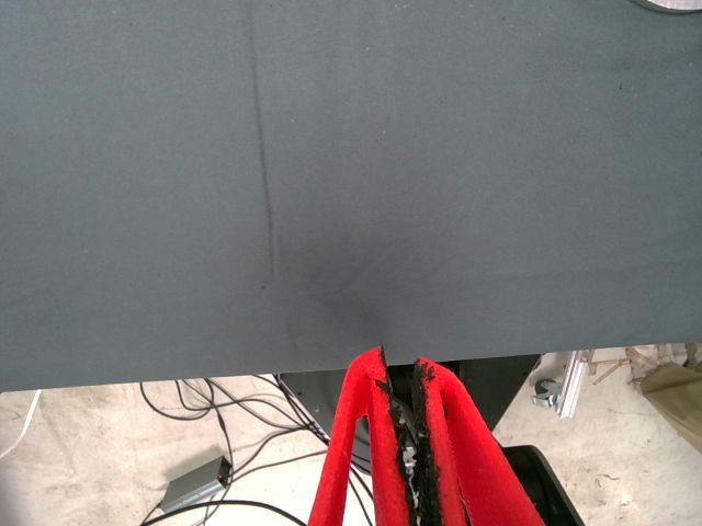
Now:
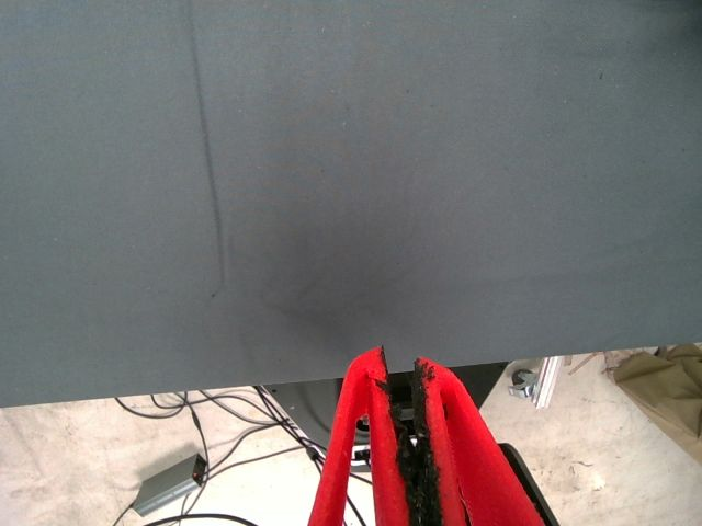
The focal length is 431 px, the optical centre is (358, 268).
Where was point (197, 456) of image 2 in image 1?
[222, 458]
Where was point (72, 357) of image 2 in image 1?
[137, 342]
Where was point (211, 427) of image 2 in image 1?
[236, 430]
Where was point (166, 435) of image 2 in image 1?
[192, 437]
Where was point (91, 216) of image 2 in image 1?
[160, 215]
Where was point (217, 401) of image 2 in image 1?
[243, 404]
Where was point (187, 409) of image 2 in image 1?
[213, 411]
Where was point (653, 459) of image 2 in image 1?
[683, 475]
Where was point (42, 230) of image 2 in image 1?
[117, 227]
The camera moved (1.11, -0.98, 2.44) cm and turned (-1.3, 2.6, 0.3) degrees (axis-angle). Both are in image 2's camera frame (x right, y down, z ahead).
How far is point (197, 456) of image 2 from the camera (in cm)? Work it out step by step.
Same point in image 1: (222, 458)
Lens distortion: small
Without the rotation = (222, 458) rotated by (1.3, -2.6, -0.3) degrees = (203, 450)
Disparity in x = 203 - 197 = 6 px, too small to triangulate
Depth by eye ≈ 139.8 cm
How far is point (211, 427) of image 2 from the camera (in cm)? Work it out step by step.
Same point in image 1: (236, 430)
Lens distortion: small
Without the rotation = (236, 430) rotated by (1.3, -2.6, -0.3) degrees = (217, 422)
Disparity in x = 217 - 211 = 6 px, too small to triangulate
Depth by eye ≈ 138.2 cm
